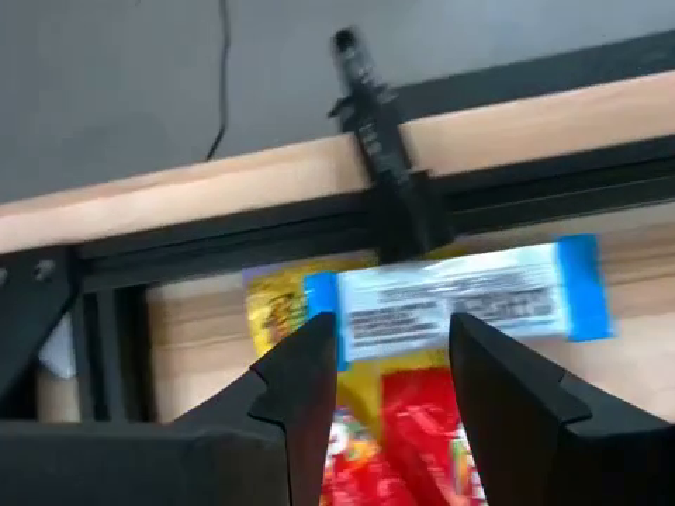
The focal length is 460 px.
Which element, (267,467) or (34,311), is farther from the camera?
(34,311)

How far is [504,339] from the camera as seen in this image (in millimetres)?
87

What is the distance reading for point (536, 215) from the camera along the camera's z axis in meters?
0.143

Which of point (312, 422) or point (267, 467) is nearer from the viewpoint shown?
point (267, 467)

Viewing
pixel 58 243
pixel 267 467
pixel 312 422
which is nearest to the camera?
pixel 267 467

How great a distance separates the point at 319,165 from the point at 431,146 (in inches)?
1.61

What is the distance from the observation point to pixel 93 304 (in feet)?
0.553

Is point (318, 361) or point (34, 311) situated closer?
point (318, 361)

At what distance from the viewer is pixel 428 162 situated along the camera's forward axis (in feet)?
0.537

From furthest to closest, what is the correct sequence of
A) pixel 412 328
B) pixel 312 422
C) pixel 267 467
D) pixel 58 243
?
pixel 58 243, pixel 412 328, pixel 312 422, pixel 267 467

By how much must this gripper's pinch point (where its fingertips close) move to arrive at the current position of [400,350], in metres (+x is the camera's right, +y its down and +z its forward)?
(0.005, 0.011, 0.034)

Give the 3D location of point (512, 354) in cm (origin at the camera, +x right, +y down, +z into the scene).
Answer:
(3.1, 1.8, 8.0)

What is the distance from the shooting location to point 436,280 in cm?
14.3

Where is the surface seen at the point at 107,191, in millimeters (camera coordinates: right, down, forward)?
(-90, -24, 183)

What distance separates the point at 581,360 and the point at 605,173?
0.062 m

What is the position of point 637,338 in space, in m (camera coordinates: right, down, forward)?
(0.100, 0.028, 0.146)

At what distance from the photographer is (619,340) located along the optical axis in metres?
0.147

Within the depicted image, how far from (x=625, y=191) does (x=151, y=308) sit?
17.2 cm

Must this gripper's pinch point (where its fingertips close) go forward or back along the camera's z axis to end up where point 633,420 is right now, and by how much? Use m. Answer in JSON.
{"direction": "back", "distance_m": 0.051}

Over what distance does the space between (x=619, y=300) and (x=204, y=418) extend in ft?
0.468

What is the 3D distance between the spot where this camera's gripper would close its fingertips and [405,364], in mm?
48

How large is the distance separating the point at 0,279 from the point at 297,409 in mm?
159

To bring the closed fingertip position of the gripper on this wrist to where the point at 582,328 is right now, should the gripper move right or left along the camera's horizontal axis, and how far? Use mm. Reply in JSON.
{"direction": "right", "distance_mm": 61}

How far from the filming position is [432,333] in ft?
0.464

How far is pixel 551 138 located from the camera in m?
0.155

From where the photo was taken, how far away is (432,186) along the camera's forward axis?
0.135m

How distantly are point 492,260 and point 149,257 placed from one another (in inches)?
4.67
